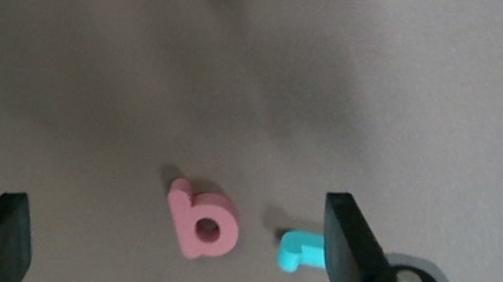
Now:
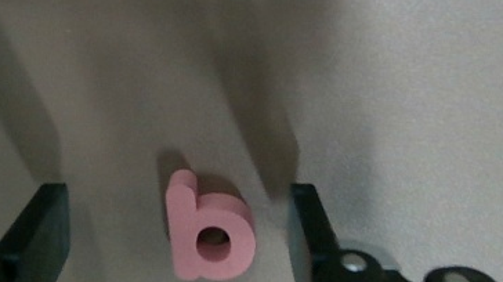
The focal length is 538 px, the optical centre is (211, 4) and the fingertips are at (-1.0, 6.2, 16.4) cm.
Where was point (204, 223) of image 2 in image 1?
[199, 216]
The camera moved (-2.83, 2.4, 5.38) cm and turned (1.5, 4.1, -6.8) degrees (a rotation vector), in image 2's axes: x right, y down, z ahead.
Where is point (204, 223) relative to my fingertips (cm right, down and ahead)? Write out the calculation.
Same point in image 1: (199, 216)
Lens distortion: small
Without the rotation = (199, 216) rotated by (-1.5, -4.1, 6.8) degrees = (134, 228)
Shift in x = 134 - 204 = -70 px
Pixels from centre = 134 - 211 = -77 px
Depth = (focal length · move right - pixels from centre · move ahead) / shift = (538 · (-2.83) - (-77) · 5.38) / (-70) = (-1522.54 - (-414.26)) / (-70) = -1108.28 / (-70) = 15.8 cm
Right of the camera = (x - centre x) · depth / focal length = (204 - 211) · 15.8 / 538 = -0.2 cm
Down from the camera = (y - centre y) · depth / focal length = (223 - 4) · 15.8 / 538 = 6.4 cm
From the fingertips = (right, down, depth) - fingertips = (-0.2, 6.4, 15.8) - (-1.0, 6.2, 16.4) = (0.8, 0.2, -0.6) cm
Between the fingers? yes
